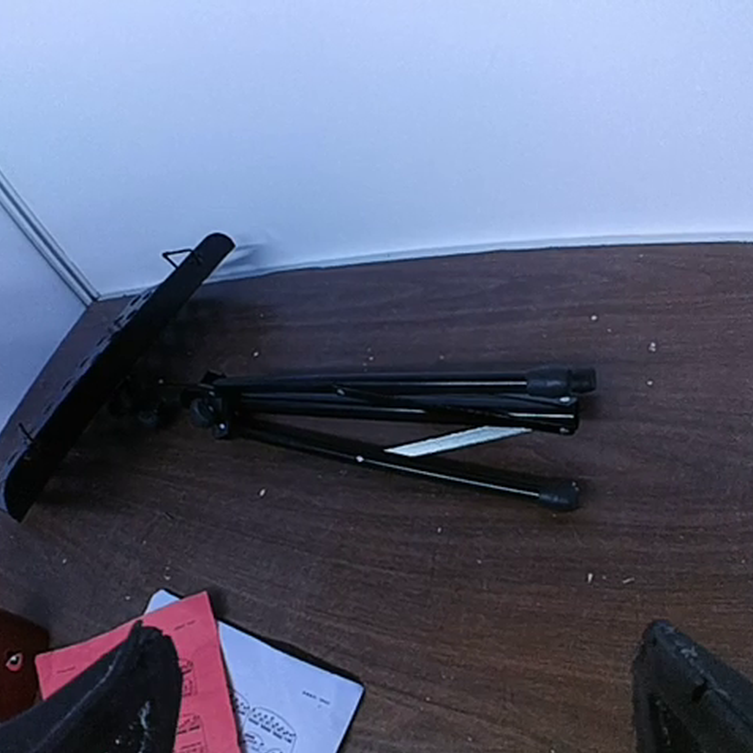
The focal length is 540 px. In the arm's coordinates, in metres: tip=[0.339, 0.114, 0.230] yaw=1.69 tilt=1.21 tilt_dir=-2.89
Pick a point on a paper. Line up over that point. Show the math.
Paper: pixel (298, 707)
Where the gripper would land: (540, 741)
Error right in the picture ~ -0.148 m
Error up in the picture ~ 0.031 m
Picture right, in the arm's axes = (cos(yaw), sin(yaw)) = (cos(1.69), sin(1.69)) = (-0.119, 0.993)
Picture up, in the arm's axes = (-sin(yaw), cos(yaw)) = (-0.993, -0.119)
Move = error right * picture right + error up * picture up = -0.148 * (-0.119, 0.993) + 0.031 * (-0.993, -0.119) = (-0.013, -0.151) m
Target = tip + move = (0.339, 0.114) + (-0.013, -0.151) = (0.326, -0.037) m
Length of the move = sqrt((-0.013)**2 + (-0.151)**2) = 0.152 m
Lined up already (within 0.02 m)? 0.152 >= 0.02, so no
